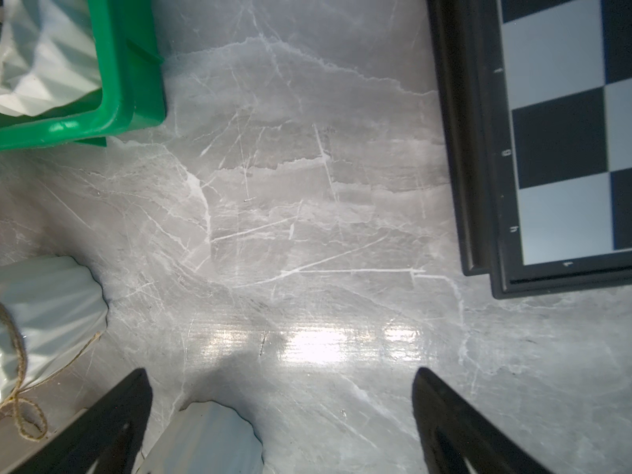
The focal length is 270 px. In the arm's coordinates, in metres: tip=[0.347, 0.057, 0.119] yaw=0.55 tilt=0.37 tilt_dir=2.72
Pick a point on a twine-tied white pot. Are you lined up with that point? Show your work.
Twine-tied white pot: pixel (45, 304)
Going straight down, the gripper lands at: (314, 281)
Offset right in the image ≈ -0.193 m
Offset up in the image ≈ -0.015 m
Image right, in the arm's axes = (cos(yaw), sin(yaw)) = (cos(0.55), sin(0.55)) = (0.853, 0.523)
Image up, in the arm's axes = (-sin(yaw), cos(yaw)) = (-0.523, 0.853)
Move = offset right · image right + offset up · image up = -0.193 · (0.853, 0.523) + (-0.015) · (-0.523, 0.853) = (-0.157, -0.114) m
New position = tip + move = (0.347, 0.057) + (-0.157, -0.114) = (0.190, -0.057) m
Length of the move = √((-0.157)² + (-0.114)²) = 0.194 m
Lined up (within 0.02 m)? 0.194 ≥ 0.02, so no
